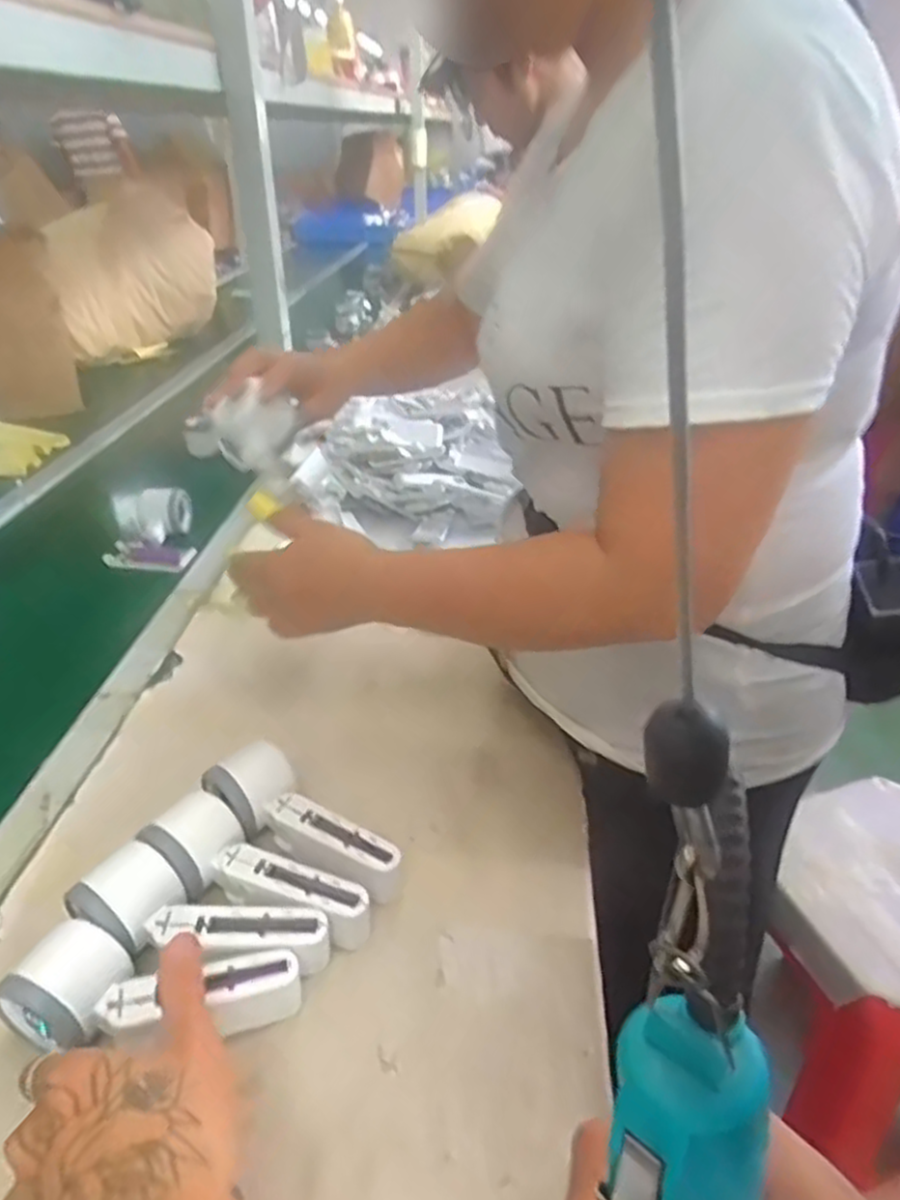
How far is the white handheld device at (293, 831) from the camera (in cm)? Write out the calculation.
Edge pixels: (222, 760), (390, 899)
Actual size: about 15.6 cm
Size in the image = sqrt((390 - 222)^2 + (899 - 760)^2) = 218 px
Focal length: about 750 px
Depth = focal length * actual size / size in the image = 750 * 15.6 / 218 = 53.7 cm
